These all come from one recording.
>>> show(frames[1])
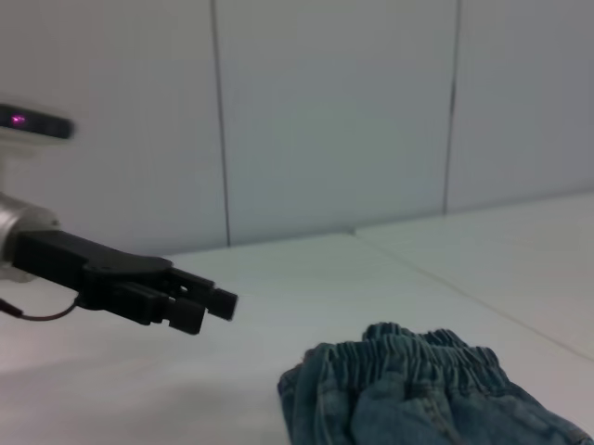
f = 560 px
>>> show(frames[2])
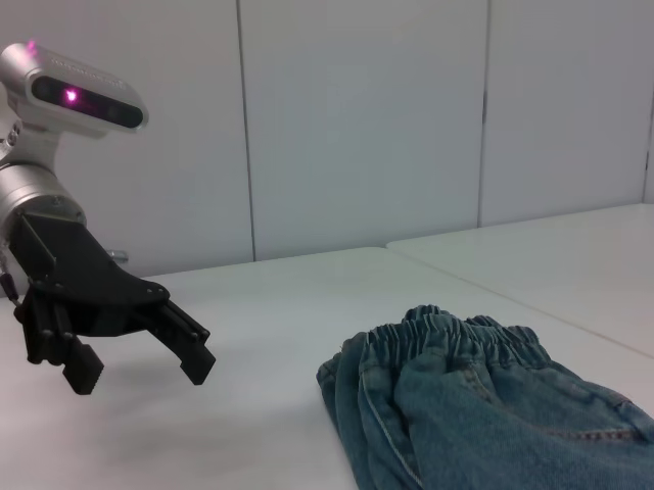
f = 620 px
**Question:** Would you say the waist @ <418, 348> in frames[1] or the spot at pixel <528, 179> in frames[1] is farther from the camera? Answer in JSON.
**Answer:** {"result": "spot at pixel <528, 179> in frames[1]"}

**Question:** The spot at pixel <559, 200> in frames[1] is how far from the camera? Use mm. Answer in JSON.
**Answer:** {"result_mm": 1053}

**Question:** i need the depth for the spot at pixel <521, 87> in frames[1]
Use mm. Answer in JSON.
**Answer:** {"result_mm": 943}

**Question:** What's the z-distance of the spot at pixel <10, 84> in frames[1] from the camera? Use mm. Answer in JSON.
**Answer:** {"result_mm": 659}

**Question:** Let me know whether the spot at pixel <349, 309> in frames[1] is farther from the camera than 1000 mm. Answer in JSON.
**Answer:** {"result": false}

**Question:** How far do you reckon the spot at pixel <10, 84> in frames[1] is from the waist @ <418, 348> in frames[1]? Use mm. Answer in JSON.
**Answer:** {"result_mm": 557}

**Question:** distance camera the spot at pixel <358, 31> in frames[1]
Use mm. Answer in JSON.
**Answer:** {"result_mm": 801}

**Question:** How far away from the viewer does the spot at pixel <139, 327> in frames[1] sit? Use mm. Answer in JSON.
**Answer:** {"result_mm": 572}

